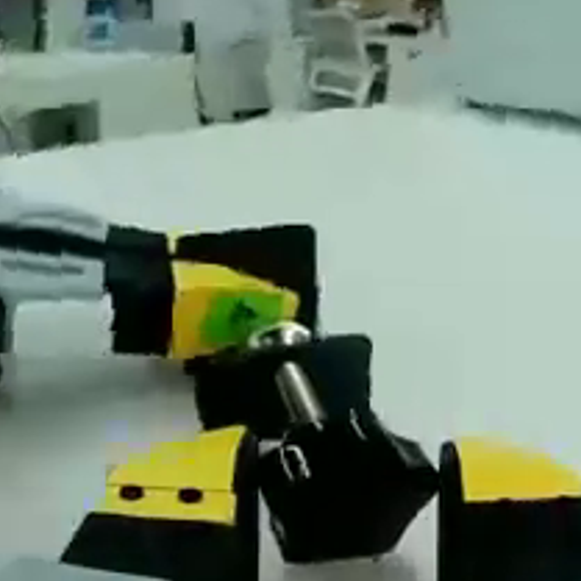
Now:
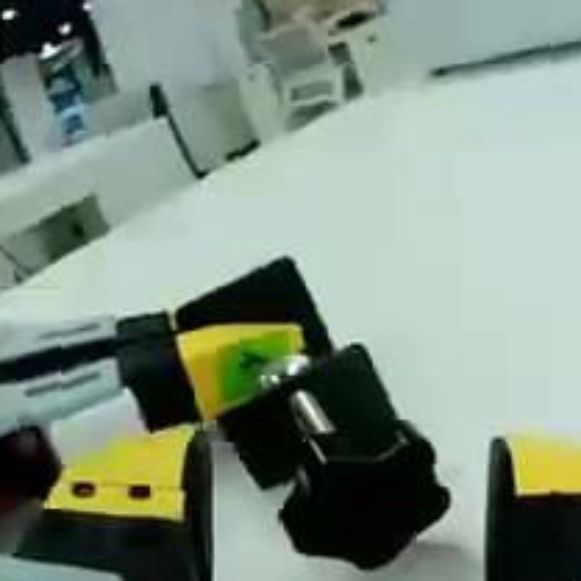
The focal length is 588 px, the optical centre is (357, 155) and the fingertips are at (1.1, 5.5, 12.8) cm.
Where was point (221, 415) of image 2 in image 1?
[194, 358]
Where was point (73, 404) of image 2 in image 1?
[48, 291]
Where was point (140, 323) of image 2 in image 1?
[133, 236]
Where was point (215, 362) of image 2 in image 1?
[207, 302]
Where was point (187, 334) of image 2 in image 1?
[184, 265]
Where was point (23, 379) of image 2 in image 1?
[2, 248]
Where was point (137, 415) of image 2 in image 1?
[109, 325]
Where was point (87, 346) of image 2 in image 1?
[76, 239]
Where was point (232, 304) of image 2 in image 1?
[237, 251]
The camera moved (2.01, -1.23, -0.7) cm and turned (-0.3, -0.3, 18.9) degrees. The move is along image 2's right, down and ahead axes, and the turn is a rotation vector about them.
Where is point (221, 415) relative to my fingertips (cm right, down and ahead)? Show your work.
Same point in image 1: (194, 358)
Lens distortion: too large to triangulate
Estimated depth ≈ 15.7 cm
Right of the camera ≈ -4.0 cm
Down from the camera ≈ 7.6 cm
From the fingertips = (right, down, depth) − fingertips = (-4.0, 7.6, 15.7) − (1.1, 5.5, 12.8) = (-5.1, 2.1, 2.9) cm
If I closed now, would that point be between the fingertips? no
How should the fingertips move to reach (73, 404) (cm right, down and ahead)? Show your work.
Same point in image 1: (48, 291)
Lens distortion: too large to triangulate
Estimated depth ≈ 15.3 cm
Right of the camera ≈ -8.7 cm
Down from the camera ≈ 7.6 cm
From the fingertips = (right, down, depth) − fingertips = (-8.7, 7.6, 15.3) − (1.1, 5.5, 12.8) = (-9.8, 2.1, 2.5) cm
If I closed now, would that point be between the fingertips? no
